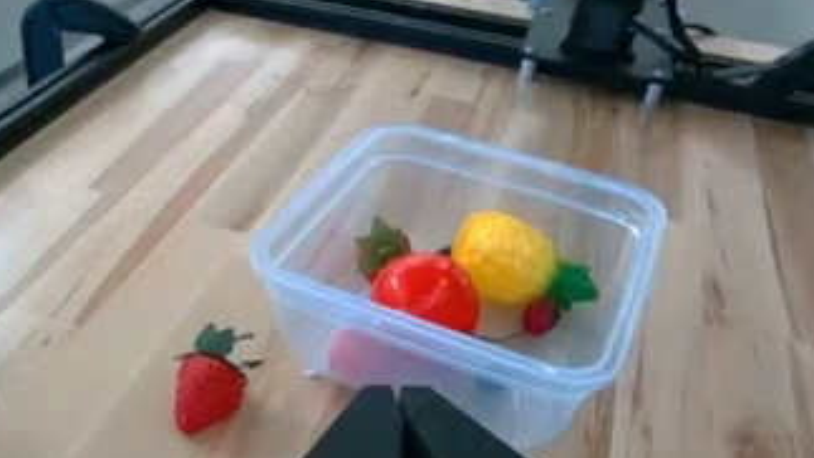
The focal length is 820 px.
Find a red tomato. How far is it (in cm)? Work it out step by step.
Position in the image: (422, 283)
Endpoints: (384, 269), (476, 302)
Size in the image = √((476 - 384)² + (302 - 269)²) = 98 px
True size ≈ 4.7 cm
Distance from the camera = focal length · true size / size in the image = 820 · 4.7 / 98 = 39.3 cm
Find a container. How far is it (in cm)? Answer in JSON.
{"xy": [412, 174], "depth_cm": 48.1}
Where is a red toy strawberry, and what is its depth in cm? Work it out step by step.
Position in the image: (210, 391)
Endpoints: (184, 432), (233, 333)
Size in the image = √((233 - 184)² + (432 - 333)²) = 110 px
True size ≈ 5.0 cm
Distance from the camera = focal length · true size / size in the image = 820 · 5.0 / 110 = 37.3 cm
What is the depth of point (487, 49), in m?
0.735
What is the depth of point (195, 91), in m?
0.644
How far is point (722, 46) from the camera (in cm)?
75.9
